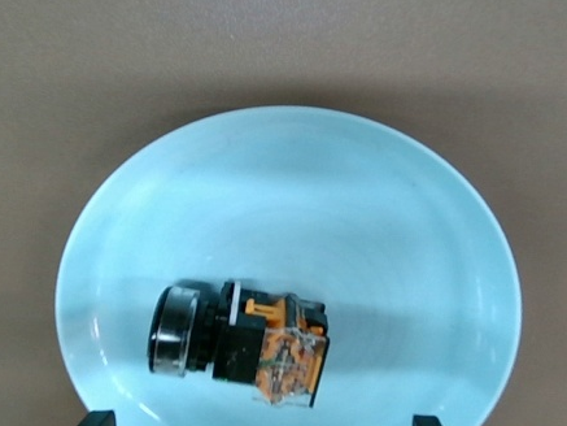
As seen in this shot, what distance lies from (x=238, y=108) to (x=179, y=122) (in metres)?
0.023

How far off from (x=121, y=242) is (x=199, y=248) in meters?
0.030

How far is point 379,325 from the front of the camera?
21.3cm

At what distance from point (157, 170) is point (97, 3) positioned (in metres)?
0.061

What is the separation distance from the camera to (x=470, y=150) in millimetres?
191

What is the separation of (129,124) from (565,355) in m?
0.209

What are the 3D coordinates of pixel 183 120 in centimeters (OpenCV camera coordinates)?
(-3.7, -3.5, 19.2)

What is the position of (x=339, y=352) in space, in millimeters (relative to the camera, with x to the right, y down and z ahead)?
(25, 62, 217)

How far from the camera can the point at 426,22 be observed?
17.8 centimetres

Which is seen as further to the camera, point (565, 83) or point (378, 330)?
point (378, 330)

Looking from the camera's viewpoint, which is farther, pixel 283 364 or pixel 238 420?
pixel 238 420

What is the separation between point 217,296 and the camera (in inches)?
8.25

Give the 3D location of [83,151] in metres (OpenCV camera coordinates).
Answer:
(-0.076, -0.023, 0.196)

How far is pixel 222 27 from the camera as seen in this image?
181 mm

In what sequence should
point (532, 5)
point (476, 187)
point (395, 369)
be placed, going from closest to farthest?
1. point (532, 5)
2. point (476, 187)
3. point (395, 369)

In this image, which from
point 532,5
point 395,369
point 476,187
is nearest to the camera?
point 532,5

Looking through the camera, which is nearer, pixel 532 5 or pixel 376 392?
pixel 532 5

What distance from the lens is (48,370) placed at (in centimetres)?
22.7

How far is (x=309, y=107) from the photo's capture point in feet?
0.621

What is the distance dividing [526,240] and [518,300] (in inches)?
1.09

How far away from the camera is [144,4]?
18.0 cm

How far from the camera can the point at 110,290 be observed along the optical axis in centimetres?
20.6

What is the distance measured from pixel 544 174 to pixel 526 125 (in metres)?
0.021
